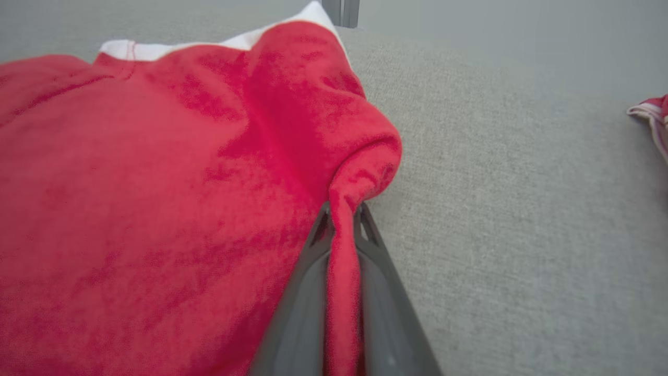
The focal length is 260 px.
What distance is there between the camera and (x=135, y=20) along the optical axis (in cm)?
24.4

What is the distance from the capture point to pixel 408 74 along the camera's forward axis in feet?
0.656

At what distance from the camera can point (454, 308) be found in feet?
0.333

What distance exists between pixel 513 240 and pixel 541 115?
0.116 metres

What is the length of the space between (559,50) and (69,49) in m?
0.682

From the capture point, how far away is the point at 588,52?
0.424 meters

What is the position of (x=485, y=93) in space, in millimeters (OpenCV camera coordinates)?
(115, -70, 191)

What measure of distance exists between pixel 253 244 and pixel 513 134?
17.0cm

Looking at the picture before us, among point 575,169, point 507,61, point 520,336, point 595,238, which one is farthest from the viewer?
point 507,61

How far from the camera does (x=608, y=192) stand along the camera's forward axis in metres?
0.139

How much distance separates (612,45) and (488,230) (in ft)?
1.822

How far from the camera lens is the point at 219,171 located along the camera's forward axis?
120mm

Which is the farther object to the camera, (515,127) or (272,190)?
(515,127)

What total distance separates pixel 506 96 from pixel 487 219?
120 millimetres

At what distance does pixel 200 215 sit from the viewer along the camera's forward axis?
0.348 feet

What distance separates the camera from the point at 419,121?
0.164m

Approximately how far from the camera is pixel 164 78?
14.1 centimetres

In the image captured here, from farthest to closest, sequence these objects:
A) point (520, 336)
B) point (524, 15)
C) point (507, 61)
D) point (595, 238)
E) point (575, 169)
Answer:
point (524, 15) > point (507, 61) > point (575, 169) > point (595, 238) > point (520, 336)

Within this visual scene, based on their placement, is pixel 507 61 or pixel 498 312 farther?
pixel 507 61

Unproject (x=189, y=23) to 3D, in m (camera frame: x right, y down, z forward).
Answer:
(-0.136, -0.156, 0.240)

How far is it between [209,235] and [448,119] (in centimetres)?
15.6

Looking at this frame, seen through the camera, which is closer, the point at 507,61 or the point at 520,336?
the point at 520,336

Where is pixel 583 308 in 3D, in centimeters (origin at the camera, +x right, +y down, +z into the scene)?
(10.6, 5.1, 10.3)
